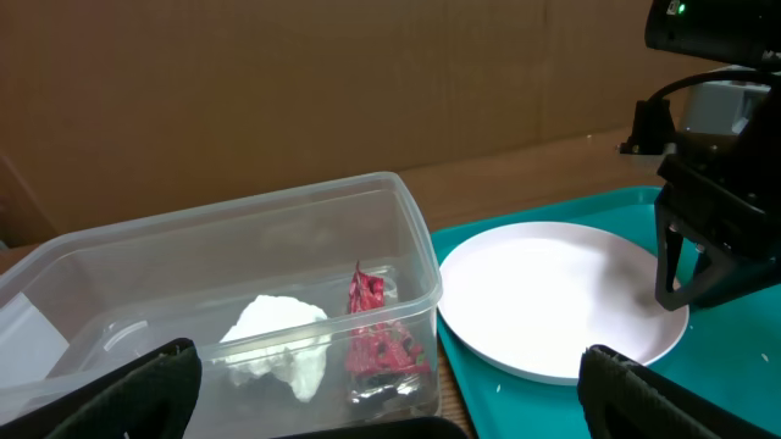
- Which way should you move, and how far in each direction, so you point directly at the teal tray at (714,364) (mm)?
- Right 214 mm / down 127 mm.
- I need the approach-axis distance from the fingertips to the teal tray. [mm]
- 121 mm.
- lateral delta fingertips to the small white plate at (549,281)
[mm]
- Right 139 mm.
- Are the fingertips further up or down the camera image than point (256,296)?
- Down.
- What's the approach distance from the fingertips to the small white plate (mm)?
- 217 mm.
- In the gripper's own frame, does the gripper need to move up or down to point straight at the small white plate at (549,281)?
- Down.
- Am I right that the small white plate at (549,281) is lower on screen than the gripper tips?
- No.
